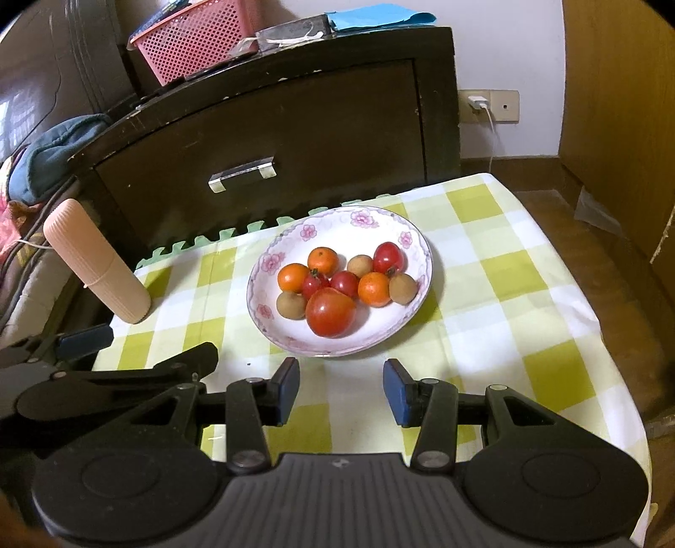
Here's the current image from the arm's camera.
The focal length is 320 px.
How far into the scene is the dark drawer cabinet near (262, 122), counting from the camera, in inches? 12.6 inches
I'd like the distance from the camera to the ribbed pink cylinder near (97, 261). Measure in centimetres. 28.2 centimetres
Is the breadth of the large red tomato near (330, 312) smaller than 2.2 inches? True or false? true
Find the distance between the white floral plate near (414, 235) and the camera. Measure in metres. 0.299 metres
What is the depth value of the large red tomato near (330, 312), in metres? 0.260 metres
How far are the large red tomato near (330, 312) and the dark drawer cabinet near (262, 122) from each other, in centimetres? 23.5 centimetres
